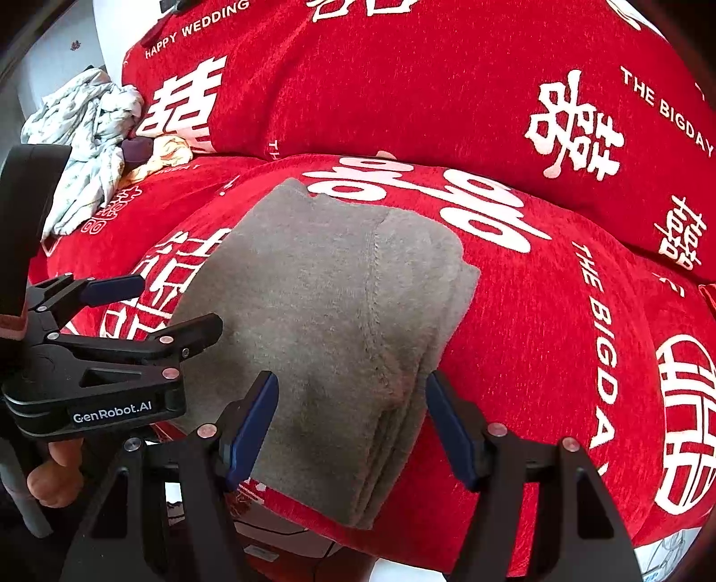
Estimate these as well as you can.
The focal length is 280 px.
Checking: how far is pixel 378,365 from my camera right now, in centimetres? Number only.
14.9
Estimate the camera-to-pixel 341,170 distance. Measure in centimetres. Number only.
43.4
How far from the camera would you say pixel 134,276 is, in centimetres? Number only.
16.3
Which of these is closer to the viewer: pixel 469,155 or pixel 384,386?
pixel 384,386
